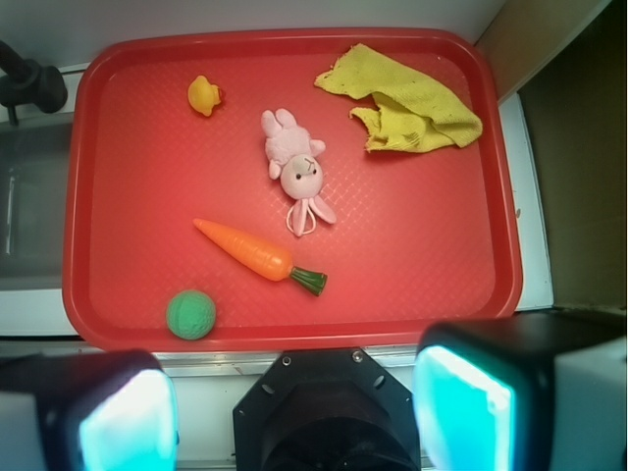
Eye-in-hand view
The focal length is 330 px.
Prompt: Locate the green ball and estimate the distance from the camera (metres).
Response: (191, 314), 0.257 m

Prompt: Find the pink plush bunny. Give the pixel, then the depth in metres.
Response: (294, 166), 0.265 m

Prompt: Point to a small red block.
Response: The camera can't see the small red block from here.

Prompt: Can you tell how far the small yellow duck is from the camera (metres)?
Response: 0.287 m

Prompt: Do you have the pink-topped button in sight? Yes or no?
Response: no

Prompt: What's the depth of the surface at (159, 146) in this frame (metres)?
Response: 0.303 m

